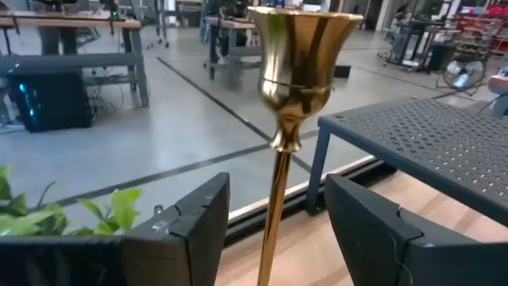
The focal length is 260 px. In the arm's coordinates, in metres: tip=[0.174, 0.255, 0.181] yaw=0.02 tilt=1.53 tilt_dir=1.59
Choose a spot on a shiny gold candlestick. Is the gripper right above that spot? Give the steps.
Shiny gold candlestick: at (304, 36)
Where the gripper would land: (279, 191)
Error right in the picture ≈ 0.002 m
Error up in the picture ≈ -0.003 m
Picture right, in the arm's axes = (cos(yaw), sin(yaw)) = (cos(0.02), sin(0.02)) = (1.000, 0.020)
Picture up, in the arm's axes = (-sin(yaw), cos(yaw)) = (-0.020, 1.000)
Move = error right * picture right + error up * picture up = 0.002 * (1.000, 0.020) + (-0.003) * (-0.020, 1.000) = (0.002, -0.003) m
Target = tip + move = (0.174, 0.255) + (0.002, -0.003) = (0.176, 0.252) m
Length of the move = sqrt(0.002^2 + (-0.003)^2) = 0.004 m
Lined up (within 0.02 m)? 0.004 < 0.02, so yes
